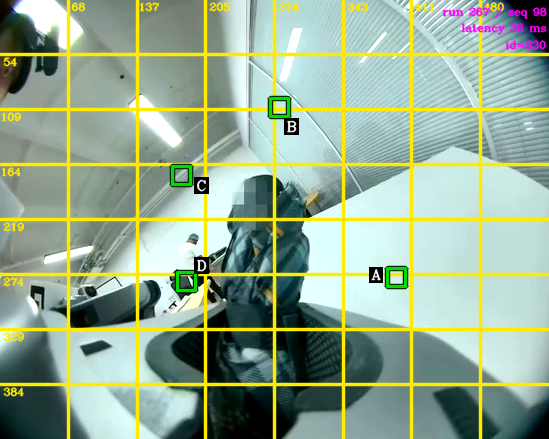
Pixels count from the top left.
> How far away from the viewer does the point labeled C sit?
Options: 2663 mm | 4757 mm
2663 mm
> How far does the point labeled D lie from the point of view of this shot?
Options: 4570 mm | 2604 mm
2604 mm
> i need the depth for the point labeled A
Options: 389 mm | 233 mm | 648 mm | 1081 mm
233 mm
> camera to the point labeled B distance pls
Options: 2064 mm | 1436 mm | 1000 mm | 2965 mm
1436 mm
